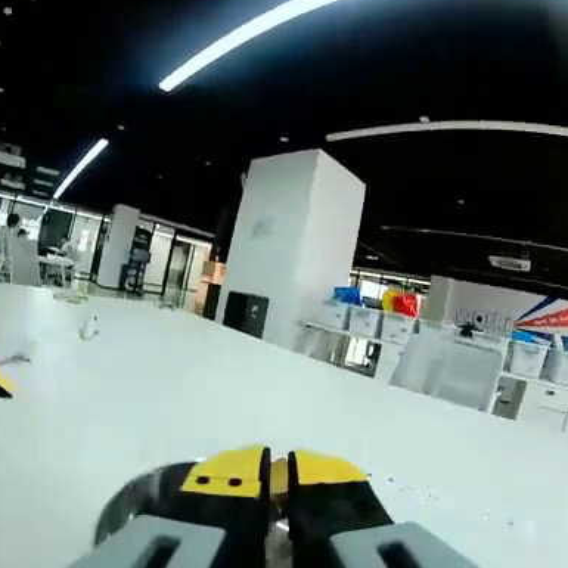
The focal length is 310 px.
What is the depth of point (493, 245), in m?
4.41
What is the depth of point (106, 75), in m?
2.14
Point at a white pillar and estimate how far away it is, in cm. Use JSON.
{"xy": [292, 245], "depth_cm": 295.9}
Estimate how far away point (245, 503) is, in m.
0.07
